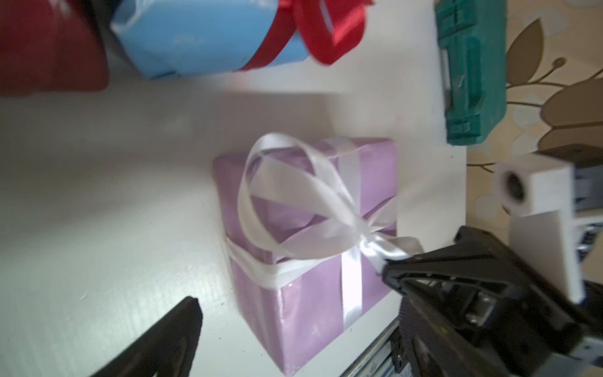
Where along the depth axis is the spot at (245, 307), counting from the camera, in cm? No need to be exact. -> 17
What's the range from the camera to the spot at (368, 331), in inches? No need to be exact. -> 12
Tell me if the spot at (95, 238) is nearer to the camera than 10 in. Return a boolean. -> true
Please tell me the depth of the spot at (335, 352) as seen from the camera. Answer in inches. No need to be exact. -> 11
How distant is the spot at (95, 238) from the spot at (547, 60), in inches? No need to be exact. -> 29
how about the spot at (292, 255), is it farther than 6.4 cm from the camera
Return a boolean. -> true
